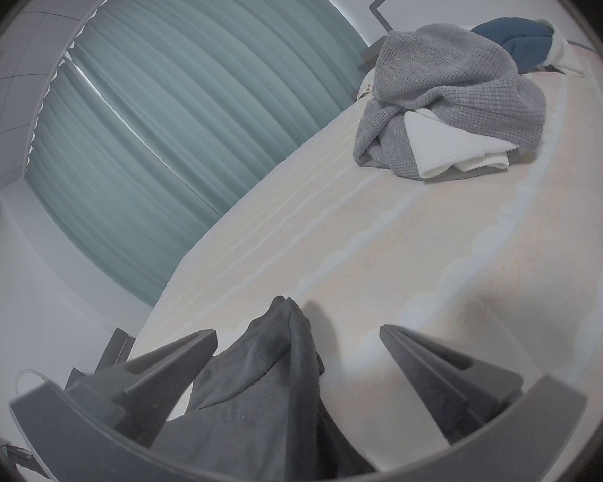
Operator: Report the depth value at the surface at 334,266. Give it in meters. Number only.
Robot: 0.146
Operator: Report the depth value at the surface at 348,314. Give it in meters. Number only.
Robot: 0.109
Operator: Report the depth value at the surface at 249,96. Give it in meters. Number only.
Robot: 0.945
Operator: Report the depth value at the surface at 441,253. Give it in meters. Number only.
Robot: 0.092
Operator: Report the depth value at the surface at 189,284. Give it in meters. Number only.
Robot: 0.454
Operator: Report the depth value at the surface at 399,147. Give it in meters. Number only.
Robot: 0.155
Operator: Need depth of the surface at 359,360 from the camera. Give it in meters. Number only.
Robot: 0.084
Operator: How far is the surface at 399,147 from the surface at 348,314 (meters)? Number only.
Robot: 0.163
